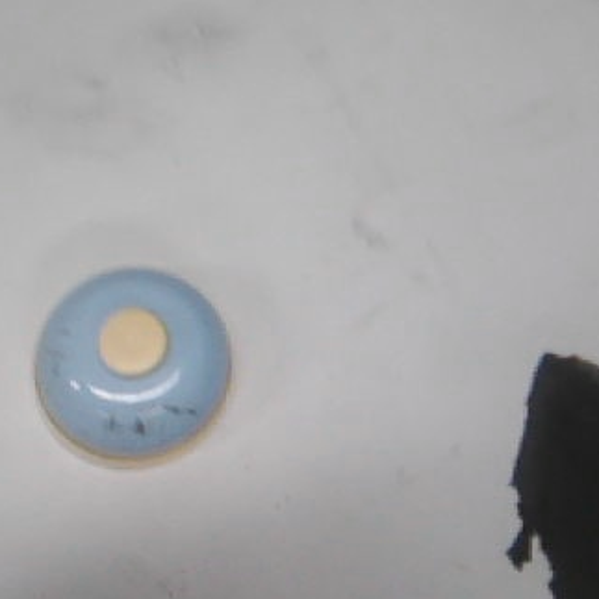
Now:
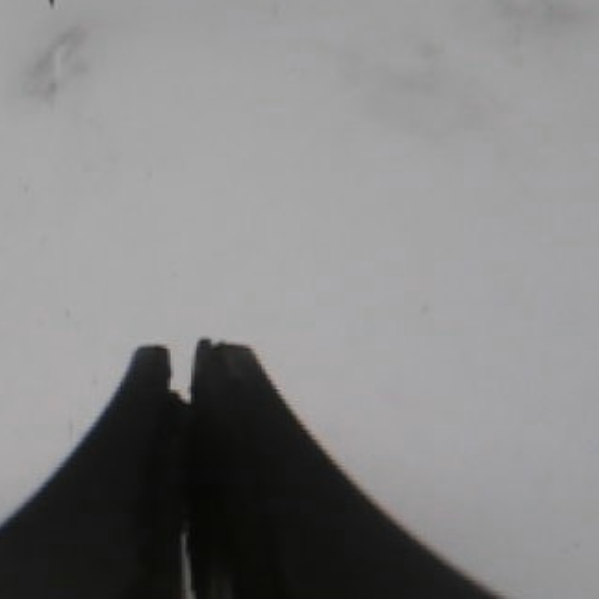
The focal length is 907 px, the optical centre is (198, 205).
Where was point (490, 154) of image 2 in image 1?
[160, 177]
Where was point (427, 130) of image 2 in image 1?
[99, 165]
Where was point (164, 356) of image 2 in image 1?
on the gripper
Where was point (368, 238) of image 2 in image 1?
[51, 276]
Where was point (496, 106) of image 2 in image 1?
[160, 132]
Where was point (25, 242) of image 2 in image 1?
out of view
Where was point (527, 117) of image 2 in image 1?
[190, 138]
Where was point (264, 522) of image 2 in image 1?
on the gripper
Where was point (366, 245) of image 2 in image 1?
[50, 283]
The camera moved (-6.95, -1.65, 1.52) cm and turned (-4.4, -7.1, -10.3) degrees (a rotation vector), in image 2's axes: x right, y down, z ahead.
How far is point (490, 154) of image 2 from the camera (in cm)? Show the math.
In image 1: (160, 177)
Lens distortion: small
With the camera's turn undone = (160, 177) rotated by (4.4, 7.1, 10.3) degrees = (284, 111)
Shift in x = 284 - 490 = -206 px
Pixels from centre = 284 - 198 = 86 px
Depth = (focal length × move right - pixels from centre × move ahead) / shift = (907 × (-6.95) - 86 × 1.52) / (-206) = (-6303.65 - 130.72) / (-206) = -6434.37 / (-206) = 31.2 cm
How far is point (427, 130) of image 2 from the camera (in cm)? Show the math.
In image 1: (99, 165)
Lens distortion: small
With the camera's turn undone = (99, 165) rotated by (4.4, 7.1, 10.3) degrees = (226, 88)
Shift in x = 226 - 427 = -201 px
Pixels from centre = 226 - 198 = 28 px
Depth = (focal length × move right - pixels from centre × move ahead) / shift = (907 × (-6.95) - 28 × 1.52) / (-201) = (-6303.65 - 42.56) / (-201) = -6346.21 / (-201) = 31.6 cm
